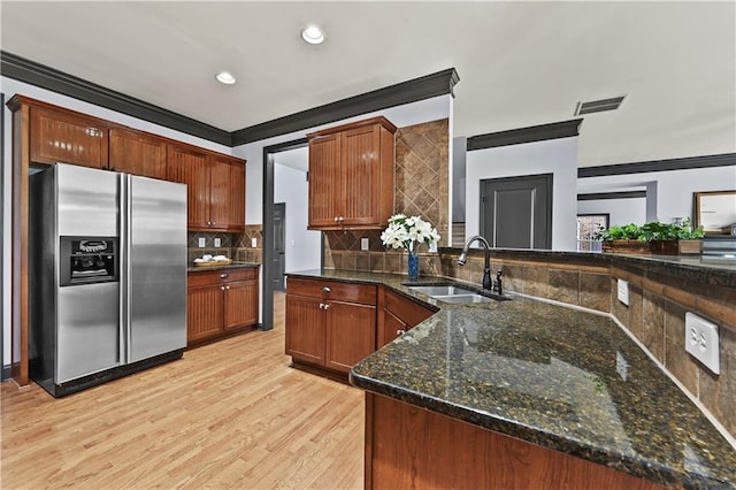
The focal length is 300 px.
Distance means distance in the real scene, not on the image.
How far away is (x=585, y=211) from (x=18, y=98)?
7.84 m

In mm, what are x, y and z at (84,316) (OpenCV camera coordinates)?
(-2242, 569, 2402)

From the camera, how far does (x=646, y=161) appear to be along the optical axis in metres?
5.04

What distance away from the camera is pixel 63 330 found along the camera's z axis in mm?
2295

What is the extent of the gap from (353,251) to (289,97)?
175 cm

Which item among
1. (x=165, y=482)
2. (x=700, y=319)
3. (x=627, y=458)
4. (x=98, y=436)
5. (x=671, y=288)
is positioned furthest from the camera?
(x=98, y=436)

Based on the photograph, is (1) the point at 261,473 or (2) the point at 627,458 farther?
(1) the point at 261,473

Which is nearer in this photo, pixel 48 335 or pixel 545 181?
pixel 48 335

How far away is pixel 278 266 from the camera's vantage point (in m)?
6.87

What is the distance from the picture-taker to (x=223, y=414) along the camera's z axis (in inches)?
83.0

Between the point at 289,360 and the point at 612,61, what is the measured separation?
385cm

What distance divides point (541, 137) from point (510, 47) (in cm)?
185

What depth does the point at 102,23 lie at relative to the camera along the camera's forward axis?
2117mm

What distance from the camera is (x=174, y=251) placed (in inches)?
117

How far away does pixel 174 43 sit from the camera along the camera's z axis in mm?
2324

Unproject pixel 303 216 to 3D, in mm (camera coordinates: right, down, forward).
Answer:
(-1418, -615, 6629)

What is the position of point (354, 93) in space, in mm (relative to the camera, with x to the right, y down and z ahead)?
(-133, -1522, 3057)

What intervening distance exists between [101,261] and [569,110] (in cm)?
480

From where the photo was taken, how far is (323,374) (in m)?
2.75

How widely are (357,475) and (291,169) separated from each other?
19.5ft

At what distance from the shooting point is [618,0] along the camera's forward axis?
1841 millimetres

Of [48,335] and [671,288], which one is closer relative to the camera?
[671,288]

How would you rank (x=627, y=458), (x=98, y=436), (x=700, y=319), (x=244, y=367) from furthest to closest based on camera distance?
(x=244, y=367), (x=98, y=436), (x=700, y=319), (x=627, y=458)
